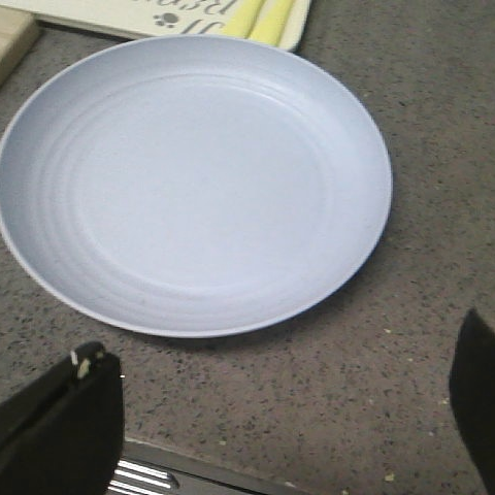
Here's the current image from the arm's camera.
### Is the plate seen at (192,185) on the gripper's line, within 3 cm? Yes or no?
no

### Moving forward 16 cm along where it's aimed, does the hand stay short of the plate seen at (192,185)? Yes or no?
yes

